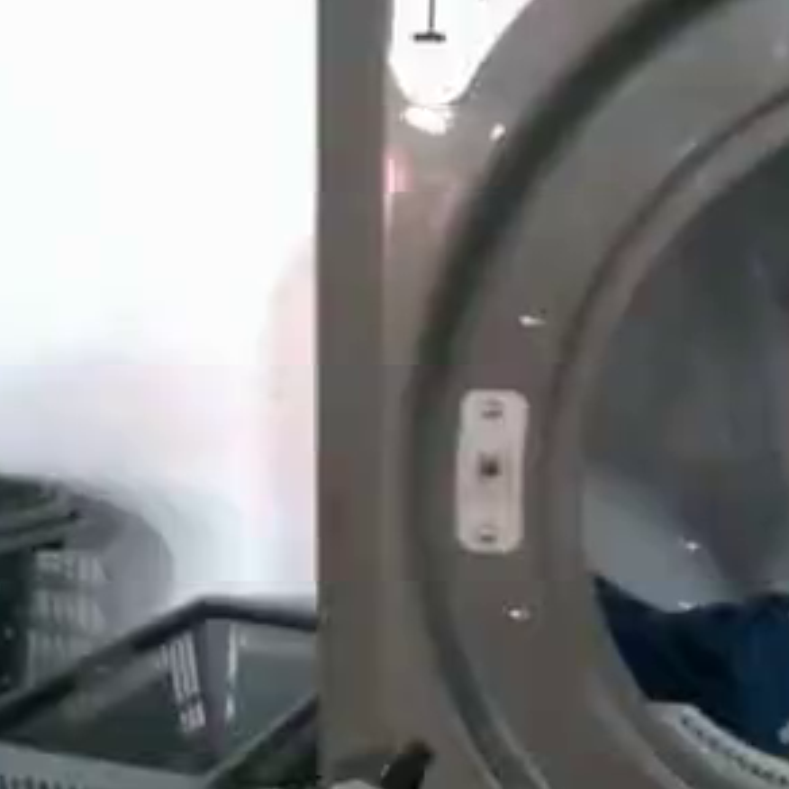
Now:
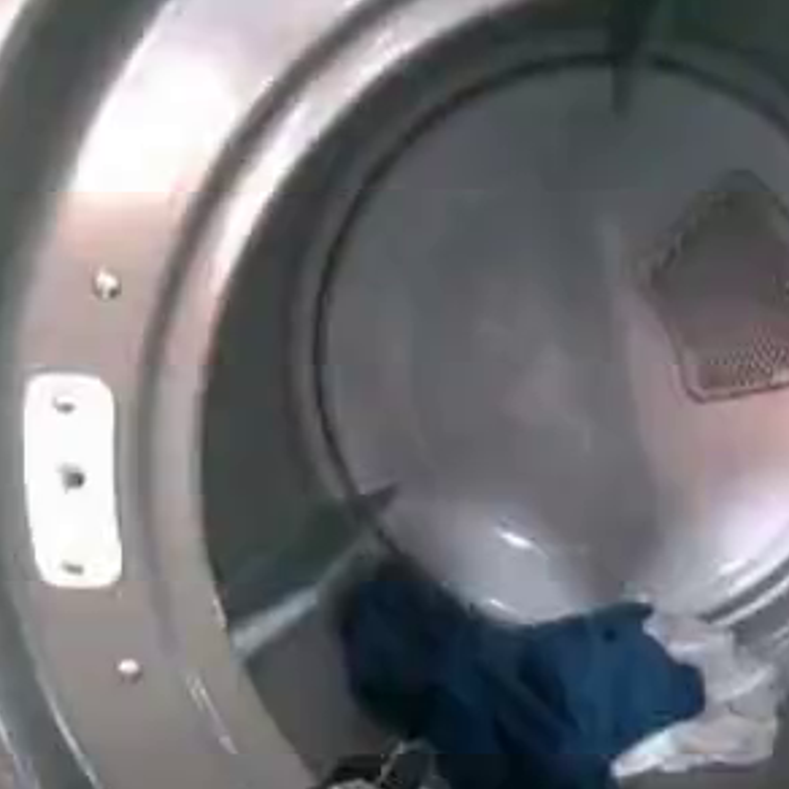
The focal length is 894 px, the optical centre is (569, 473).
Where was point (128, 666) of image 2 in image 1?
[518, 613]
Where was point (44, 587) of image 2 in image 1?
[462, 552]
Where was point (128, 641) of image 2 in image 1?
[520, 595]
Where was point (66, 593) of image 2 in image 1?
[478, 557]
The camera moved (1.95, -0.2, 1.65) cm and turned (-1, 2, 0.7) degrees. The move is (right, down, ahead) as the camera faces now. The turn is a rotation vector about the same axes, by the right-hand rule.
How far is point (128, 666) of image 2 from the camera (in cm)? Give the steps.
Same point in image 1: (518, 613)
Lens distortion: small
With the camera's turn undone = (518, 613) rotated by (1, -2, -0.7) degrees = (488, 598)
Shift in x = 488 - 128 = 360 px
Pixels from centre = 488 - 569 = -81 px
Depth = (focal length * move right - pixels from centre * move ahead) / shift = (894 * 1.95 - (-81) * 1.65) / 360 = (1743.3 - (-133.65)) / 360 = 1876.95 / 360 = 5.2 cm
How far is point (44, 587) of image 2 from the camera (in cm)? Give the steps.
Same point in image 1: (462, 552)
Lens distortion: small
With the camera's turn undone = (462, 552) rotated by (1, -2, -0.7) degrees = (431, 538)
Shift in x = 431 - 44 = 387 px
Pixels from centre = 431 - 569 = -138 px
Depth = (focal length * move right - pixels from centre * move ahead) / shift = (894 * 1.95 - (-138) * 1.65) / 387 = (1743.3 - (-227.7)) / 387 = 1971 / 387 = 5.1 cm
